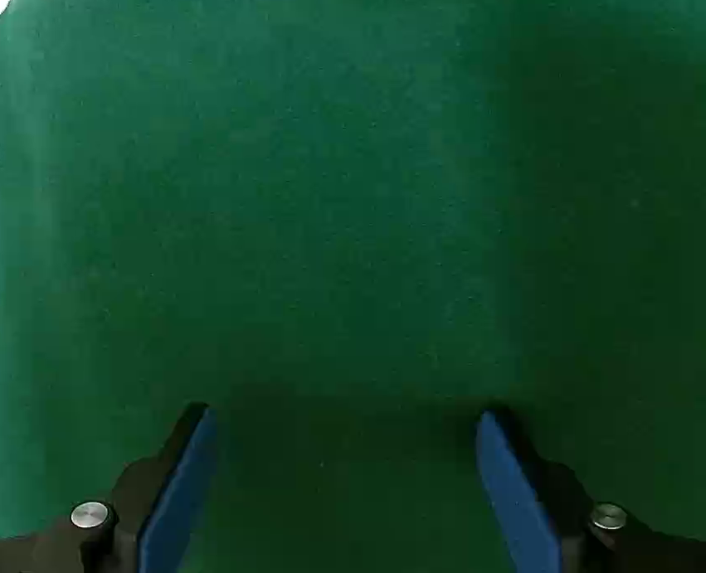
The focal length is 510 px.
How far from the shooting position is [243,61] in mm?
118

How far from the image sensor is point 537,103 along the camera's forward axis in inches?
3.98

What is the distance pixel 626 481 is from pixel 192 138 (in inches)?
5.64

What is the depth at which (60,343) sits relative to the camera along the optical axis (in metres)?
0.156

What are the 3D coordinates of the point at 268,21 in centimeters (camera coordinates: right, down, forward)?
(-2.1, -6.5, 11.4)

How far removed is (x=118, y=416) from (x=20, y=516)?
4.05 inches

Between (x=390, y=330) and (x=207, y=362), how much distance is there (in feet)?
0.172

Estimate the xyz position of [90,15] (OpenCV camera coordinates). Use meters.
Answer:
(-0.081, -0.084, 0.128)

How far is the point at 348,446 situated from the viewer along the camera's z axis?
130 mm

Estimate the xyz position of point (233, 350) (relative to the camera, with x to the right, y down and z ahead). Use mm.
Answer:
(-32, 17, 134)

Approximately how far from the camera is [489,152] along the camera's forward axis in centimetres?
10.7

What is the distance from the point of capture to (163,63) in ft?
0.408

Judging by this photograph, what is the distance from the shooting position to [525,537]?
8.6 cm

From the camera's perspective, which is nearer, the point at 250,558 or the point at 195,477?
the point at 195,477

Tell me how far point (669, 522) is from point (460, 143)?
114 mm

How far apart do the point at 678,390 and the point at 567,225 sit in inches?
1.92

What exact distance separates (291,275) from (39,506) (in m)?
0.163

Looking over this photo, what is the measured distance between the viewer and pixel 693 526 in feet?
0.351

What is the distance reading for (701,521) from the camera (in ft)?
0.347
